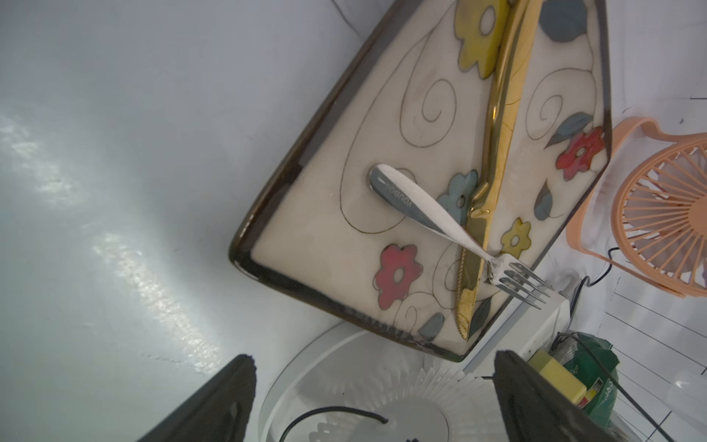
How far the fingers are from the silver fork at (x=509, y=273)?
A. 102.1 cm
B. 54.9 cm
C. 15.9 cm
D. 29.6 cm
C.
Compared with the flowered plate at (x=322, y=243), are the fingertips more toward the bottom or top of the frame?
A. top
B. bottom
B.
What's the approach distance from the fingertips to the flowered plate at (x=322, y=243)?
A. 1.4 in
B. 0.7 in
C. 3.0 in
A.
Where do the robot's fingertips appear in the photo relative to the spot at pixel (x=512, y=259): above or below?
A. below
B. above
A.
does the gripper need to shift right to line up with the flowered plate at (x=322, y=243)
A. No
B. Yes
A.
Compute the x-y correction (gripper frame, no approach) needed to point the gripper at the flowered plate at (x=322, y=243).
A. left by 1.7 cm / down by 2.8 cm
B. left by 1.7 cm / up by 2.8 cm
B.
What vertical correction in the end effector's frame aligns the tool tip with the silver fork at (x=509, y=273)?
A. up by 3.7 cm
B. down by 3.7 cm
B.
